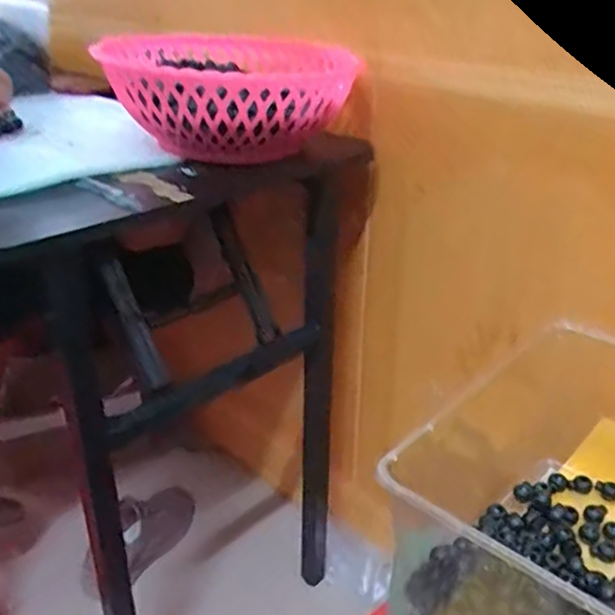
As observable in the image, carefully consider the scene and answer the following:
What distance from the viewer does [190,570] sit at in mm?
1106

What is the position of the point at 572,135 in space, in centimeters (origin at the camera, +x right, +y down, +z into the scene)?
(27.4, -17.8, 67.7)

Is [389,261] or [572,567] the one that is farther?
[389,261]

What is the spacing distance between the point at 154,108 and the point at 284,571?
782mm

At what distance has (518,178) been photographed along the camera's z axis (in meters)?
0.744

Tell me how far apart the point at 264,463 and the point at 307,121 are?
2.404ft

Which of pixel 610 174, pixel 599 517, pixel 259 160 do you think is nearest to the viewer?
pixel 599 517

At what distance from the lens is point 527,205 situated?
0.751 m

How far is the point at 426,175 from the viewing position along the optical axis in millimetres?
832

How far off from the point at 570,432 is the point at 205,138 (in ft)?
1.626

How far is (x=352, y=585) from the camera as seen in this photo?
3.716ft

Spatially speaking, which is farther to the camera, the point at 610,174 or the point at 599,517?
the point at 610,174

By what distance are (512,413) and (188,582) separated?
71.8 cm

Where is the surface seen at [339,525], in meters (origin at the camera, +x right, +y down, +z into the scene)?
(0.055, 0.372, 1.117)

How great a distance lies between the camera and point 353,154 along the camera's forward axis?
813 mm

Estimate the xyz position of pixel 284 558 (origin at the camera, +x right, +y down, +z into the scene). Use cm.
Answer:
(-3.9, 42.9, 111.9)

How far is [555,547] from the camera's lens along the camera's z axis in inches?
21.70

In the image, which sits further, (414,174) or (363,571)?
(363,571)

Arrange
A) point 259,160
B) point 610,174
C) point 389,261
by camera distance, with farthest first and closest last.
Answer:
point 389,261, point 259,160, point 610,174

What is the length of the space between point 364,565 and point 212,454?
33.7 cm

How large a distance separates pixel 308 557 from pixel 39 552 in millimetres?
430

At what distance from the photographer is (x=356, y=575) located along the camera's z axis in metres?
1.134

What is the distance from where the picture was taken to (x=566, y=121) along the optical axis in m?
0.676
